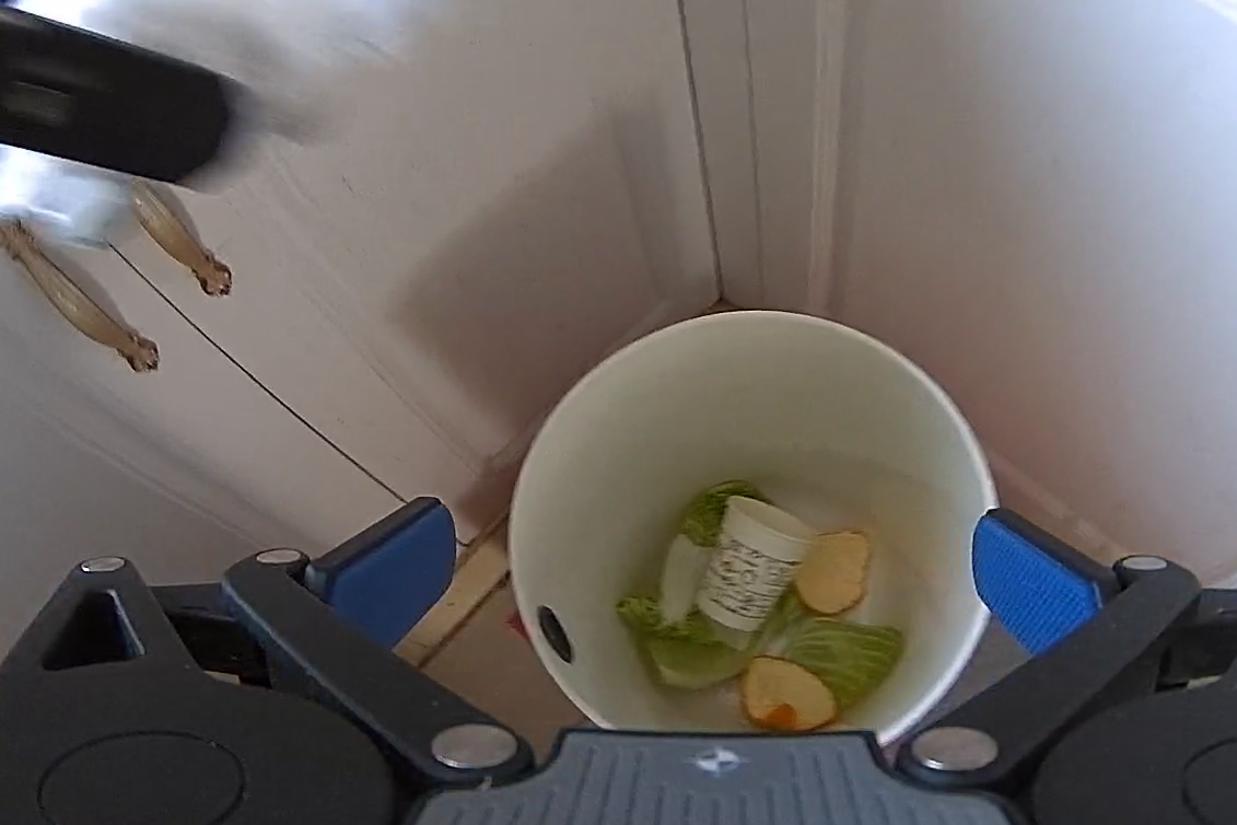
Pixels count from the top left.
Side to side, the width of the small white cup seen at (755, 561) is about 0.06 m.
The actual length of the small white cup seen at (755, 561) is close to 0.10 m.
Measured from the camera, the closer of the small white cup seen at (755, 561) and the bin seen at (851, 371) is the bin.
